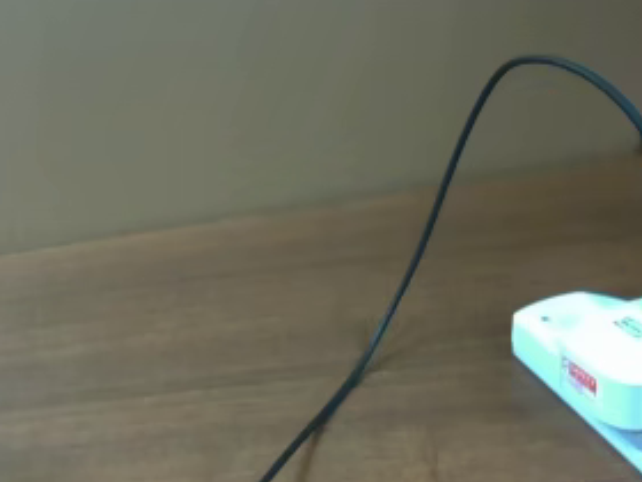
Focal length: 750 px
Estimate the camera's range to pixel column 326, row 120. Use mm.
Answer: 604
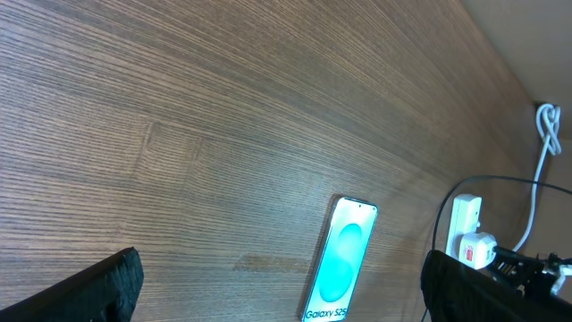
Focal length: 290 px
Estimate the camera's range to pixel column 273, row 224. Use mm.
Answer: 274
